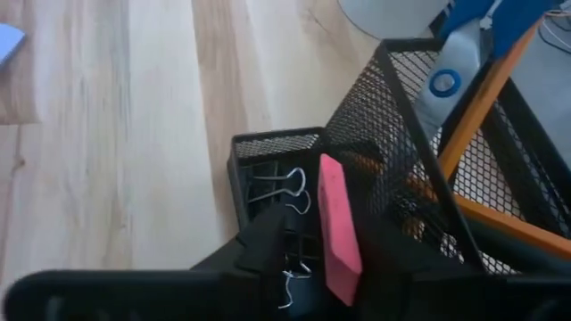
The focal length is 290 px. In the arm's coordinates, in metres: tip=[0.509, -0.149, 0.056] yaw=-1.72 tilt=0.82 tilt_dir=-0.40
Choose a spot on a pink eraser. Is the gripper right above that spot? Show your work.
Pink eraser: at (337, 222)
Spot straight below the gripper: (314, 210)
Error right in the picture ≈ 0.000 m
Error up in the picture ≈ -0.009 m
Picture right, in the arm's axes = (cos(yaw), sin(yaw)) = (cos(-1.72), sin(-1.72)) = (-0.149, -0.989)
Picture up, in the arm's axes = (-sin(yaw), cos(yaw)) = (0.989, -0.149)
Move = error right · picture right + error up · picture up = 0.000 · (-0.149, -0.989) + (-0.009) · (0.989, -0.149) = (-0.009, 0.001) m
Target = tip + move = (0.509, -0.149) + (-0.009, 0.001) = (0.500, -0.148) m
Distance to move = √((-0.009)² + 0.001²) = 0.009 m
Lined up (within 0.02 m)? 0.009 < 0.02, so yes
